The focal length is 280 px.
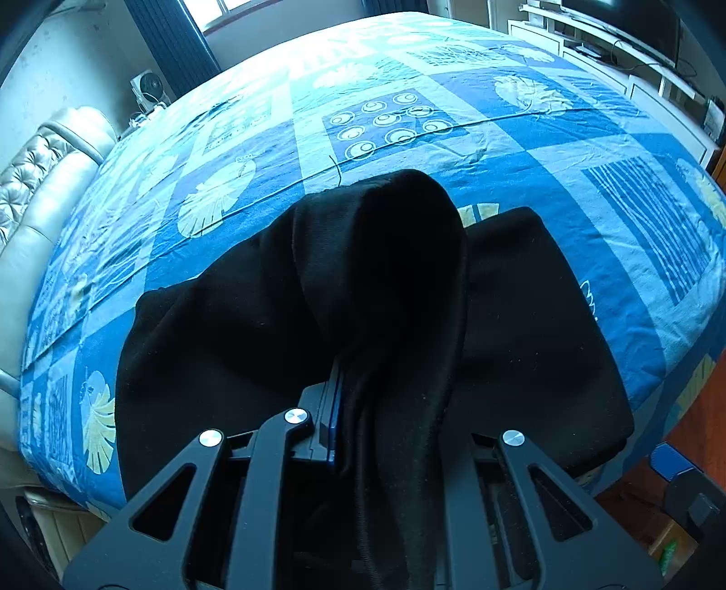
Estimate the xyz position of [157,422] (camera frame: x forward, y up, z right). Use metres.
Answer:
(0.134, -0.086, -0.137)

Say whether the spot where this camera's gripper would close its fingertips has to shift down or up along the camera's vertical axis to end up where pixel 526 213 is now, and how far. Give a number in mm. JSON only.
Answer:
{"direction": "up", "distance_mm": 89}

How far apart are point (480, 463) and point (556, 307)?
0.355 ft

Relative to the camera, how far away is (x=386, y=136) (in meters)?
0.28

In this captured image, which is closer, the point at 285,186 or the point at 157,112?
the point at 285,186

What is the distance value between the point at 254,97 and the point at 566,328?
69.5 centimetres

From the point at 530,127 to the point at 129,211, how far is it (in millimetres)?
694

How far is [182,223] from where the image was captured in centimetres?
29.9

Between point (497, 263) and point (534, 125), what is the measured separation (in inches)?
9.13

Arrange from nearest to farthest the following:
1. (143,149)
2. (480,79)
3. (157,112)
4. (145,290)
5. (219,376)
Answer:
(219,376), (145,290), (480,79), (143,149), (157,112)

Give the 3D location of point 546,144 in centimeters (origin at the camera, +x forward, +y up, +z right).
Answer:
(22.1, 16.0, 19.6)

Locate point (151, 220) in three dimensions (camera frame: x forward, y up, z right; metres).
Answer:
(0.341, 0.117, -0.336)

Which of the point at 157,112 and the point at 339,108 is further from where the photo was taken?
the point at 157,112

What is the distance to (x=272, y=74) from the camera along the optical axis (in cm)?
57.6

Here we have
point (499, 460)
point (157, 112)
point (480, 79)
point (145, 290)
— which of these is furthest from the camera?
point (157, 112)

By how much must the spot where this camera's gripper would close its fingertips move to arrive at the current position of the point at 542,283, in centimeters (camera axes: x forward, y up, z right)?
(0.7, 4.1, 10.4)

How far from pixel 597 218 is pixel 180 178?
57.2cm

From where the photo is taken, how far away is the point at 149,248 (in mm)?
300

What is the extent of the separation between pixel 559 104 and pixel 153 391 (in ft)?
1.81

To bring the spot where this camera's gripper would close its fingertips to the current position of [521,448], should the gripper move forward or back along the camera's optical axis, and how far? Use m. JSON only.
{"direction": "back", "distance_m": 0.070}

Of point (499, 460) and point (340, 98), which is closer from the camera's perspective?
point (499, 460)

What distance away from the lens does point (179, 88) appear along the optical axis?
175.6 cm

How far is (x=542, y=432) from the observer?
0.10 metres

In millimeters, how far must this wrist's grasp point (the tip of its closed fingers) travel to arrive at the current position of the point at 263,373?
52

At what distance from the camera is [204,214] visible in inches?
11.51

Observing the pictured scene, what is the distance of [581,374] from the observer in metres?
0.11

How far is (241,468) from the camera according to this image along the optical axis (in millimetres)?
62
